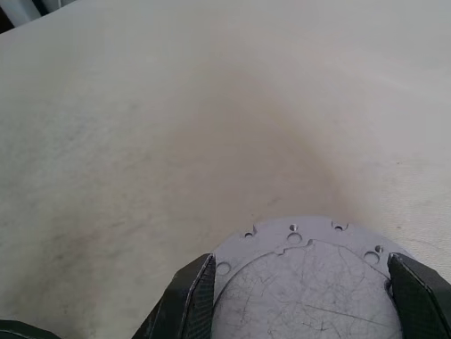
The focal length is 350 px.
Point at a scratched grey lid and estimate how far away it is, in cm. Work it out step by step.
Position in the image: (307, 334)
Opposite edges: (213, 321), (398, 323)
Apparent size = √((398 - 213)² + (323 - 321)²) = 185 px
Real size ≈ 4.8 cm
Depth = focal length × real size / apparent size = 350 × 4.8 / 185 = 9.1 cm
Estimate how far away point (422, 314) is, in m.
0.077
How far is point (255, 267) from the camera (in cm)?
10.2
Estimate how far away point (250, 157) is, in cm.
16.9
